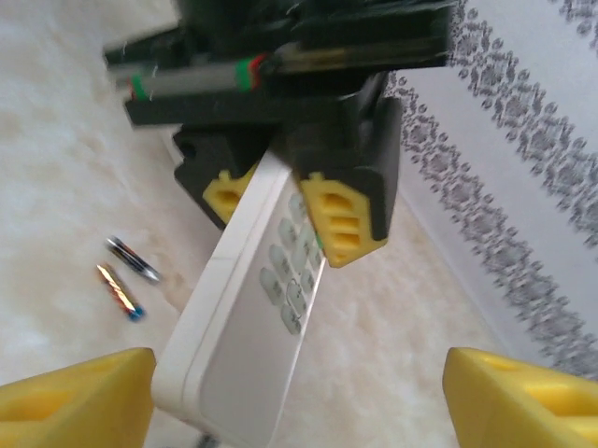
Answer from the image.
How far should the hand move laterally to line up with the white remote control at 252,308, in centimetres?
left 1.2
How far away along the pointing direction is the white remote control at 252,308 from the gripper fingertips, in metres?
0.007
